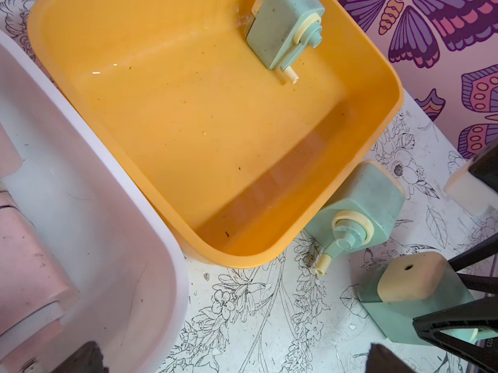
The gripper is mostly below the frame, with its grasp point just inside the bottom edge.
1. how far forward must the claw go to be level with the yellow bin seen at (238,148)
about 22.5 cm
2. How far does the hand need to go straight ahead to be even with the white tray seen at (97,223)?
about 12.5 cm
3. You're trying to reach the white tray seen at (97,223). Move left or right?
left
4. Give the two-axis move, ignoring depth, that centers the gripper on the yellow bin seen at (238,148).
right by 0.4 cm, up by 0.8 cm
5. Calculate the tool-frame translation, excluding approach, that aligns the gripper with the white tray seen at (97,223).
left by 11.0 cm, down by 2.2 cm
